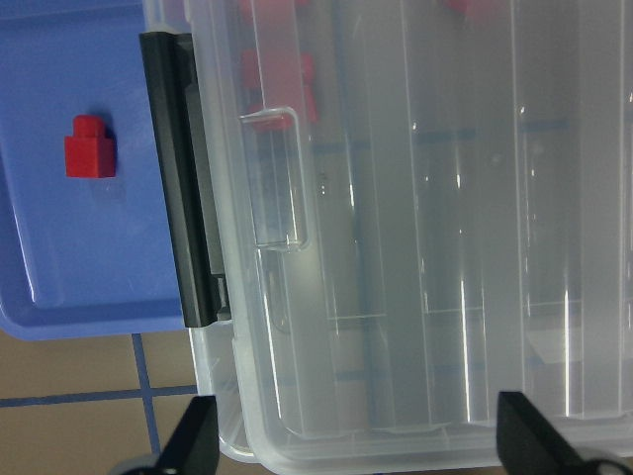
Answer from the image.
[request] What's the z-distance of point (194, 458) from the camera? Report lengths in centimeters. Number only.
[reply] 12.0
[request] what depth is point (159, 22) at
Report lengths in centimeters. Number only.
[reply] 25.6
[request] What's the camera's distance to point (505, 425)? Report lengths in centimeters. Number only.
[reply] 13.9
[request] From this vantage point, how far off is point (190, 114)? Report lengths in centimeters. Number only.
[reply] 26.6
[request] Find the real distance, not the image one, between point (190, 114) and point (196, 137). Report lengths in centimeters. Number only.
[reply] 1.3
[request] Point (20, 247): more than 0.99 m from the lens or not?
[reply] No.
